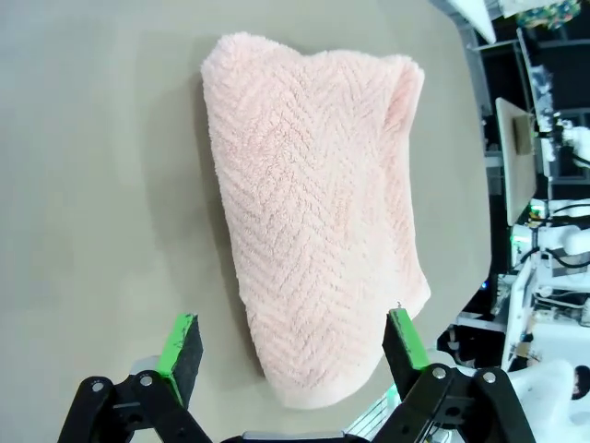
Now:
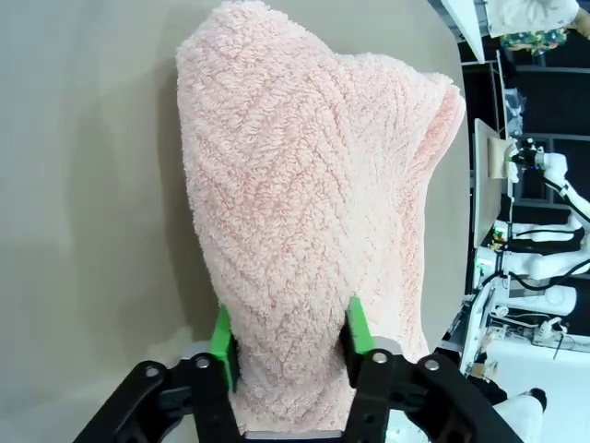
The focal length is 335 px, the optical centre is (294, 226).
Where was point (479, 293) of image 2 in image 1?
[520, 273]
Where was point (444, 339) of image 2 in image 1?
[486, 318]
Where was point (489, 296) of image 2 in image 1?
[530, 275]
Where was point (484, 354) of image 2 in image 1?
[530, 335]
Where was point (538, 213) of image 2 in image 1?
[576, 190]
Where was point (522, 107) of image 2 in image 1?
[549, 84]
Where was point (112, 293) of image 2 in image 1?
[170, 219]
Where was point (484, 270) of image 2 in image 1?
[521, 248]
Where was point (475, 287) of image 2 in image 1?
[513, 265]
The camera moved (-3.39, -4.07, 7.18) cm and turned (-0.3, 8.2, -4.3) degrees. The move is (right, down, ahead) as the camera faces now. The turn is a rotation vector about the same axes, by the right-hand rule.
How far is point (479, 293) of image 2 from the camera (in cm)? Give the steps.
Same point in image 1: (520, 273)
Lens distortion: too large to triangulate
Depth by eye ≈ 155.2 cm
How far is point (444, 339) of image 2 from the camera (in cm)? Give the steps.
Same point in image 1: (486, 318)
Lens distortion: too large to triangulate
Depth by eye ≈ 172.7 cm
